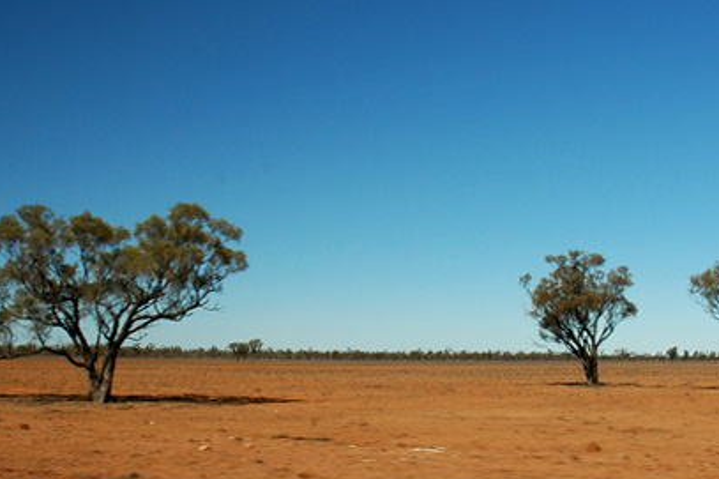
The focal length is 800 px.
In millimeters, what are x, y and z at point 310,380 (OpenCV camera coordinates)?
(-3964, 11519, 65125)

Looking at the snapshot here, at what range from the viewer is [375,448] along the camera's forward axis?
18694 millimetres

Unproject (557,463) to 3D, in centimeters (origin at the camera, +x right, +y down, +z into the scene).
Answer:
(407, 462, 1597)

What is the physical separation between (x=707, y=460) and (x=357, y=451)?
25.1 feet

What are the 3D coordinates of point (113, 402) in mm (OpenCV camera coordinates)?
(-10618, 7111, 35590)

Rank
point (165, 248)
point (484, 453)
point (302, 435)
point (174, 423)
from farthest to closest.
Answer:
1. point (165, 248)
2. point (174, 423)
3. point (302, 435)
4. point (484, 453)

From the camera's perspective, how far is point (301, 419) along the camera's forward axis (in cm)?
2724

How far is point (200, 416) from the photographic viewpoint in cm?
2893

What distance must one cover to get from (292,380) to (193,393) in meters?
21.4

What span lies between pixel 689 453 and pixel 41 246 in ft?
86.4

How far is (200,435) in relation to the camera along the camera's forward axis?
21794 mm

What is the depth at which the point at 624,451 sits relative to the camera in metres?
17.9

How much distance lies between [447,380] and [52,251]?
128ft

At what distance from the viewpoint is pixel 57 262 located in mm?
34021

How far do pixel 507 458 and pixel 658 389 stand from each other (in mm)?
37604

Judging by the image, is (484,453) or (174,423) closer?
(484,453)

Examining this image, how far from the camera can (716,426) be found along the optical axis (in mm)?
24338

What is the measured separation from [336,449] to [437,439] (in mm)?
3461

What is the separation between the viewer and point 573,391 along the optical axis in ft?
158

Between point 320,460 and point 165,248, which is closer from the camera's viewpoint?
point 320,460

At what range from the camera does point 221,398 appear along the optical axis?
40.0 metres

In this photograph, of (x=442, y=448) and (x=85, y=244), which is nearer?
(x=442, y=448)

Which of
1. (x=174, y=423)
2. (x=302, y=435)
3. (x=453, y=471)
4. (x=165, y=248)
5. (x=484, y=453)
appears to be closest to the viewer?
(x=453, y=471)
